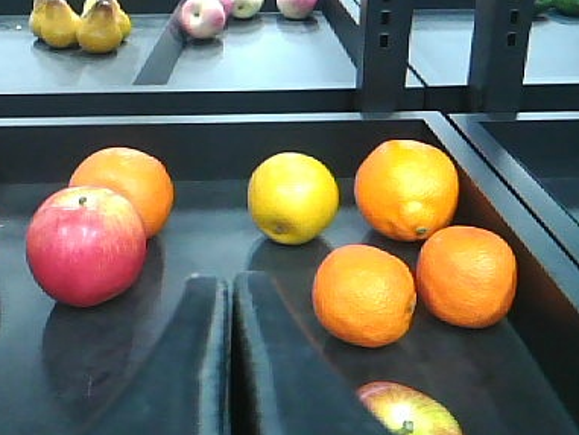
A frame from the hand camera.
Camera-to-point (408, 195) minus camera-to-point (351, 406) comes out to 59.2 centimeters.
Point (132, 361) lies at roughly 55.7 centimeters from the camera.
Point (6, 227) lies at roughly 73.1 centimeters from the camera.
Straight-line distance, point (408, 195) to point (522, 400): 20.3 centimeters.
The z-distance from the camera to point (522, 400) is 54.0 centimeters.
